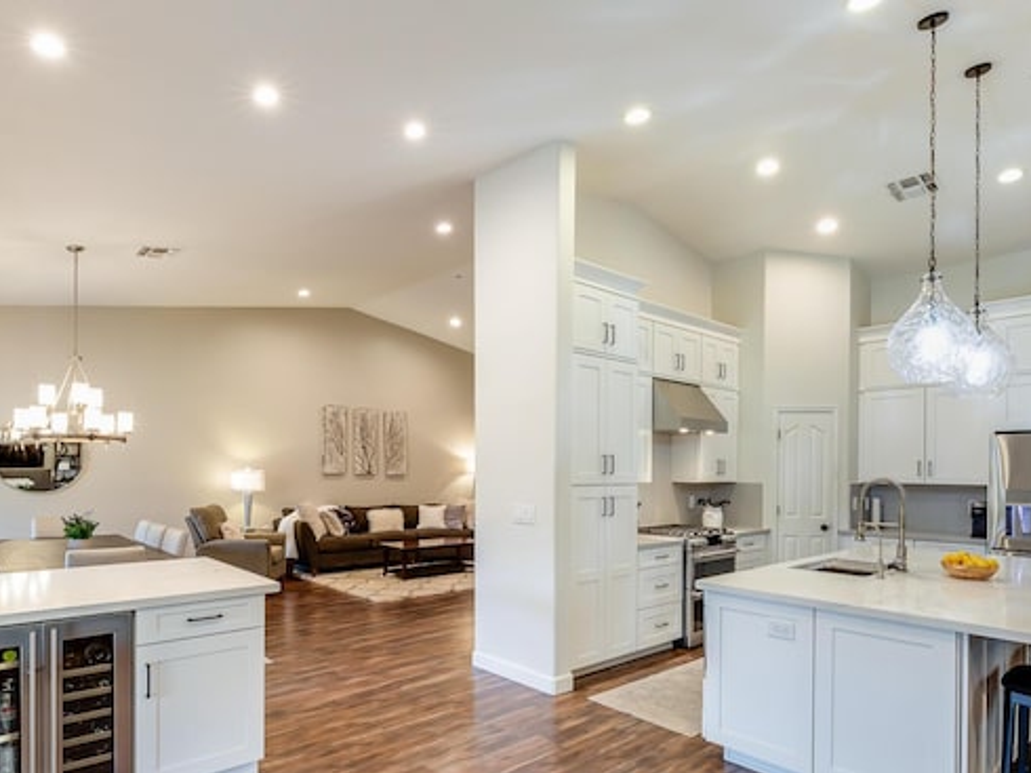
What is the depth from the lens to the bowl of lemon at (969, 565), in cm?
328.3
